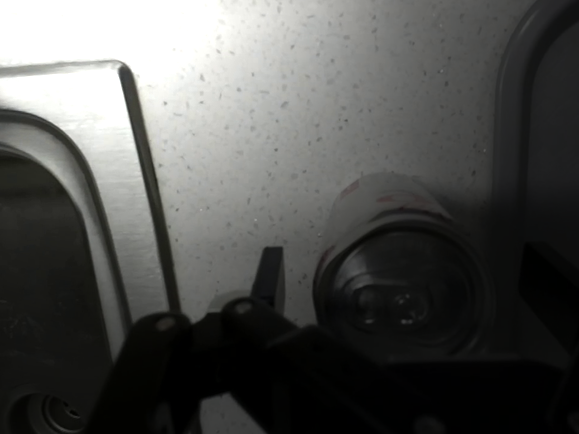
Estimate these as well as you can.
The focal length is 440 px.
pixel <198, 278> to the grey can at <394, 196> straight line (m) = 0.135
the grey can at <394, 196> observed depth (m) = 0.165
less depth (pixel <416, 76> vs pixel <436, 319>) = pixel <436, 319>
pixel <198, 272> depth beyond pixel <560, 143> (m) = 0.048
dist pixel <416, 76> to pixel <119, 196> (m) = 0.169
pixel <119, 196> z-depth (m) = 0.249
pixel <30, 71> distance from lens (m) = 0.240
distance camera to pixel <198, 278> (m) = 0.254
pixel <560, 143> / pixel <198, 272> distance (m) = 0.201
